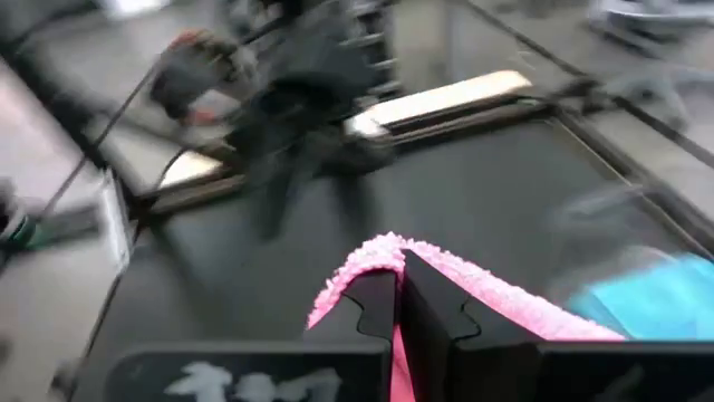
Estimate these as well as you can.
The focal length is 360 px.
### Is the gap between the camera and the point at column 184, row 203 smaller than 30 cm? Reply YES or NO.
NO.

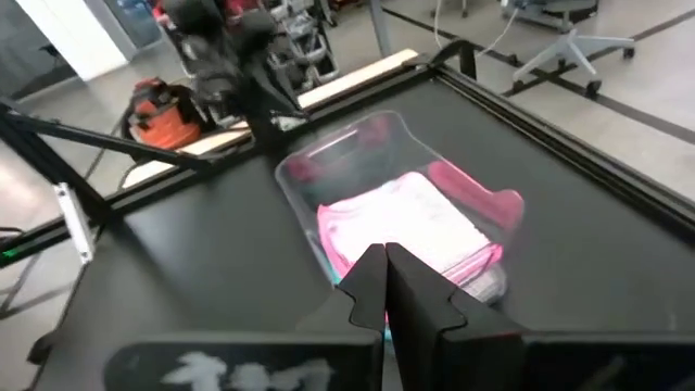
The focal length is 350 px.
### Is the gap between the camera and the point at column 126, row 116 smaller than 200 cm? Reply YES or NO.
NO.

